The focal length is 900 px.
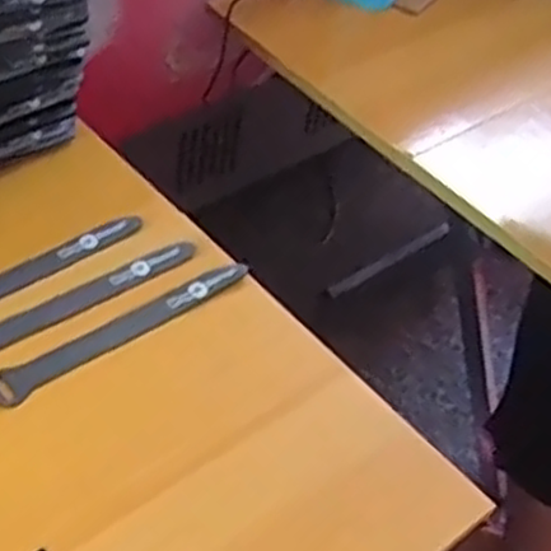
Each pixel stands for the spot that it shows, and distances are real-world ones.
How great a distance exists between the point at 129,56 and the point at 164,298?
0.47m

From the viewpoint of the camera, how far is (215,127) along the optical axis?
4.302 feet

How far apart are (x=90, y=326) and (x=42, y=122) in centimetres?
18.5

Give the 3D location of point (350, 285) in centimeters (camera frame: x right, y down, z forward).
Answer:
(10.4, 1.5, 128.6)

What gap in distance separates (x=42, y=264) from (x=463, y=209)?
372mm

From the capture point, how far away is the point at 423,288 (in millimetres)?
1370

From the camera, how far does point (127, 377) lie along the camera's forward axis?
564 millimetres

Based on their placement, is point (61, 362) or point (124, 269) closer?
point (61, 362)

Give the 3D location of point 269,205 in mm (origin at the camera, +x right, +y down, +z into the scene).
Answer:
(-10, -101, 1307)

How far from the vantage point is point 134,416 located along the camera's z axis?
550mm

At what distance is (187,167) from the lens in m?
1.32

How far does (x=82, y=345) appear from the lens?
569 mm

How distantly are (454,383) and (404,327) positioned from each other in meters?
0.11

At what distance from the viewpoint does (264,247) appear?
1.28m

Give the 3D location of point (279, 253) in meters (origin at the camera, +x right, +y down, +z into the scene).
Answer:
(0.004, -0.031, 1.294)

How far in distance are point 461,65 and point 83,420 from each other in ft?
2.27

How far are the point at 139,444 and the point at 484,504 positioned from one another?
20.7 cm

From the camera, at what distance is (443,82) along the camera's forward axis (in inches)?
41.24

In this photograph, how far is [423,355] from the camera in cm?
132.3
